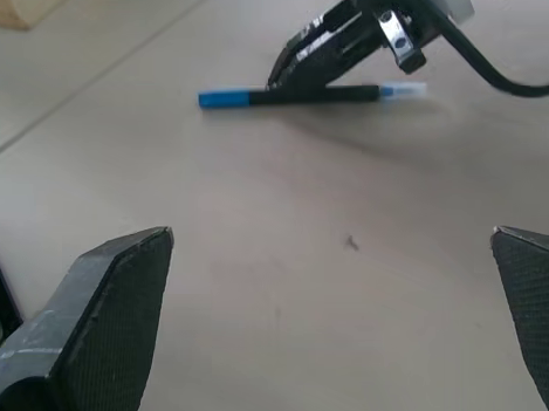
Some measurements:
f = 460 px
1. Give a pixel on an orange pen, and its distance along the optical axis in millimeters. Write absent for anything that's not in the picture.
absent
2. At which pixel can you see a blue pen, and how far away, in millimeters? Write absent for anything that's not in the picture.
column 310, row 94, 291 mm
3. Estimate how far the point at column 16, row 38 lies from the point at column 377, row 252 in the physical scene. I need it in millimeters. Tell me briefly.
Roughly 321 mm.
4. Can you measure the point at column 103, row 343 to the point at column 526, row 276? I need it in millimeters. Answer in a sentence.
The distance is about 77 mm.
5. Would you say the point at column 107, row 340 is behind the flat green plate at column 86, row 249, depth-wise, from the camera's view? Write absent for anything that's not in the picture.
absent
